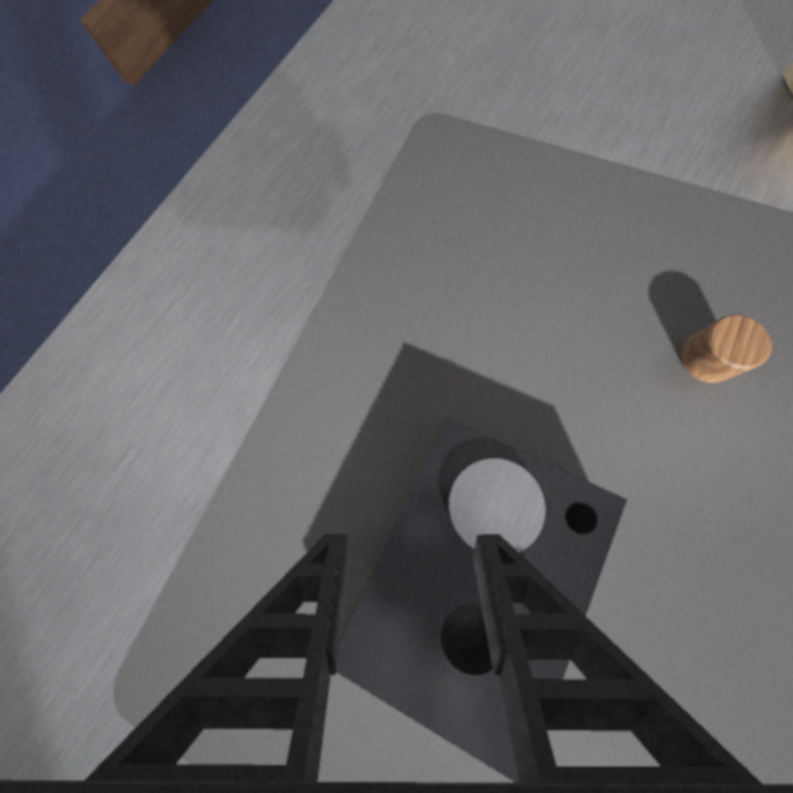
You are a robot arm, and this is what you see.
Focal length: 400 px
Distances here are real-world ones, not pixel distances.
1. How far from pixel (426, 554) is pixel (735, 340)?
Approx. 0.190 metres.
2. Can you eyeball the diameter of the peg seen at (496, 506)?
Approx. 0.042 metres.
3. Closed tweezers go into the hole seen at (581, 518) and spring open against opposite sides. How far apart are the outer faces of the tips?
Approx. 0.014 metres.
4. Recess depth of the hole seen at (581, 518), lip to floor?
Approx. 0.028 metres.
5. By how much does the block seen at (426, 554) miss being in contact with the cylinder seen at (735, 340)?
Approx. 0.091 metres.
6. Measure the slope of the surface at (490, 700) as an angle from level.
Approx. 0°.
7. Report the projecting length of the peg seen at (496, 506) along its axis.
Approx. 0.007 metres.
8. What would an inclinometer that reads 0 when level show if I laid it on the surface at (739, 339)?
Approx. 0°.
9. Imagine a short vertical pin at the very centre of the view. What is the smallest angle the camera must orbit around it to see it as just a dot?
Approx. 15°.
